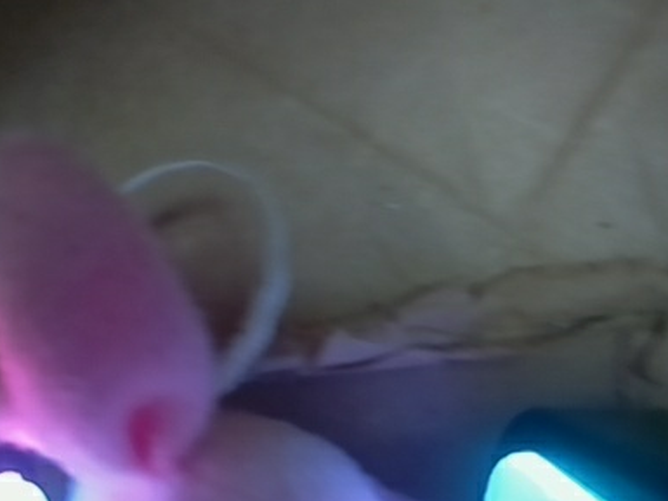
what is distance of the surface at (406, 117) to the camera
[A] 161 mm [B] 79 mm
B
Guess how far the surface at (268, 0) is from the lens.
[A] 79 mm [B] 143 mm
A
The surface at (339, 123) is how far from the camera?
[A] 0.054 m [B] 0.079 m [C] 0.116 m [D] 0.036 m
B
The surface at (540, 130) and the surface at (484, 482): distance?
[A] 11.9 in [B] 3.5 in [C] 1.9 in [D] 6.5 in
C
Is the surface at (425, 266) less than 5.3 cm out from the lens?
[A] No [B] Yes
A
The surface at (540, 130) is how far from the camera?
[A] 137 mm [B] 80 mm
B
